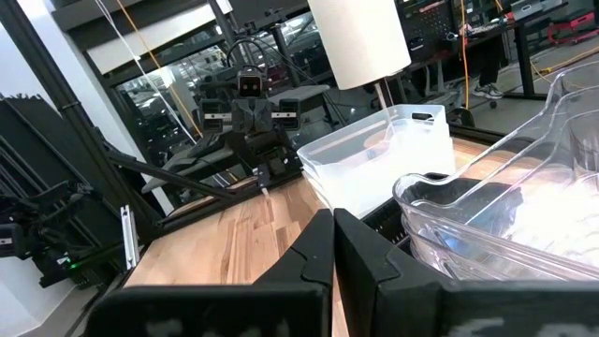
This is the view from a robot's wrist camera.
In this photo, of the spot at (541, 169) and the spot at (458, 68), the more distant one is the spot at (458, 68).
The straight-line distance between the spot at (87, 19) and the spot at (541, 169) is 438.7cm.
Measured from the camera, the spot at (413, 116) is 48.6cm away.
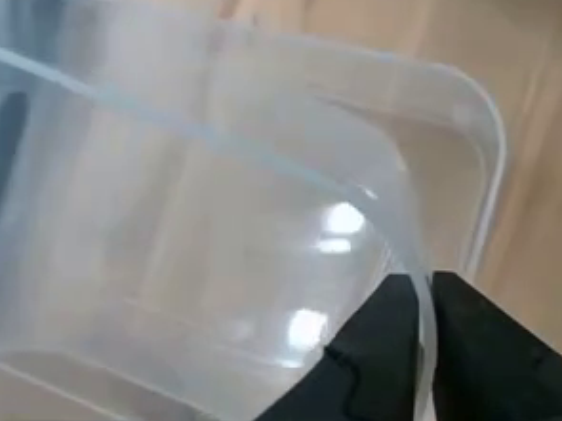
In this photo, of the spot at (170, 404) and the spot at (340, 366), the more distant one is the spot at (170, 404).
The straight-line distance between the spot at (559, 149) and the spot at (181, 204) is 16.3cm.
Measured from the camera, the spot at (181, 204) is 28.3cm away.
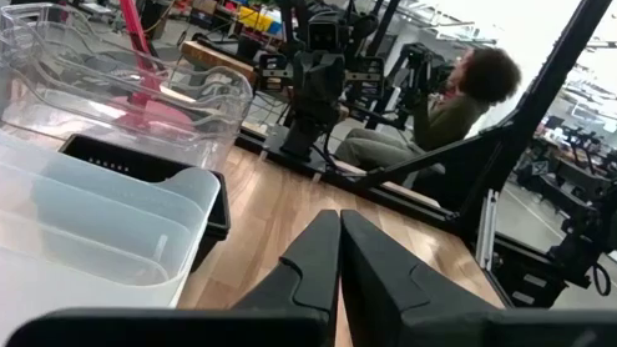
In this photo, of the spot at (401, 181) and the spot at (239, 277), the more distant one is the spot at (401, 181).
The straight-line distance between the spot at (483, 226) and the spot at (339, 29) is 44.1cm.
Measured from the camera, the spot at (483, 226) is 74.8cm away.
